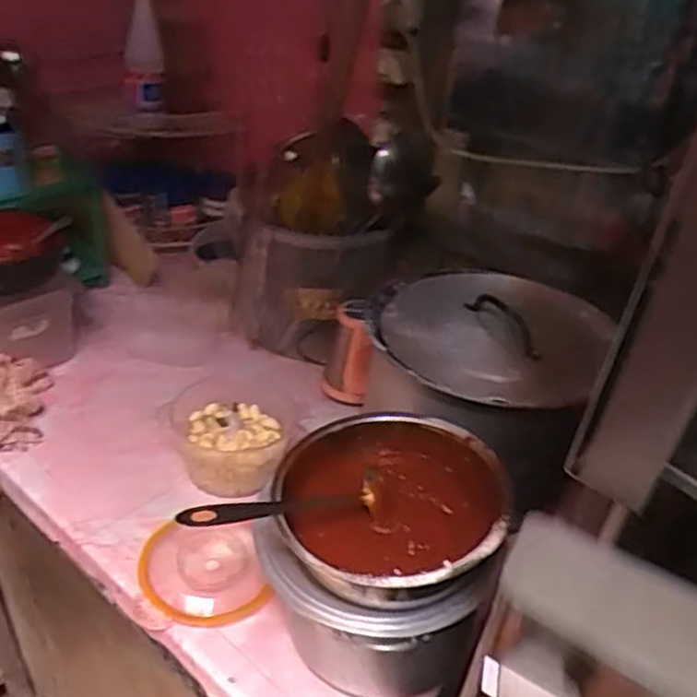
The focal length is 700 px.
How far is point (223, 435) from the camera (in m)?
1.01
